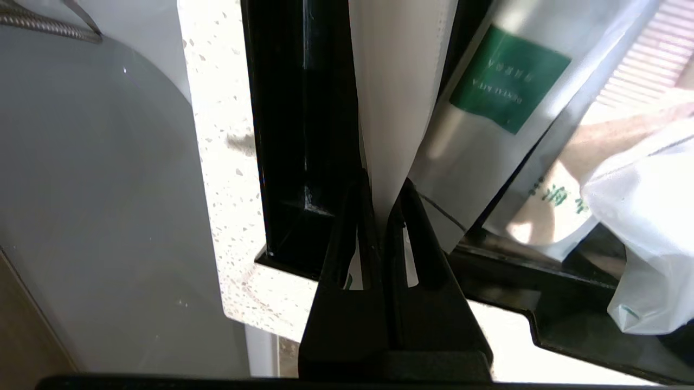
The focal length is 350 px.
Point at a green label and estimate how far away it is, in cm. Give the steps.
Pixel: (505, 81)
Edge pixels: (471, 59), (542, 99)
Span in the image = sqrt((542 - 471)^2 + (99 - 59)^2) = 81 px
Actual span ≈ 2.7 cm
Distance from the camera = focal length * actual span / span in the image = 350 * 2.7 / 81 = 11.7 cm
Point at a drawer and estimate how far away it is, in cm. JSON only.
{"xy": [292, 136], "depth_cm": 15.8}
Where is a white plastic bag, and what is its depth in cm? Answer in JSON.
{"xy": [650, 227], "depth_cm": 11.7}
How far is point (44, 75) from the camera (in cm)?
81.6
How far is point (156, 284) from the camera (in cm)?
127.7
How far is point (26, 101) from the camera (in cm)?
86.0
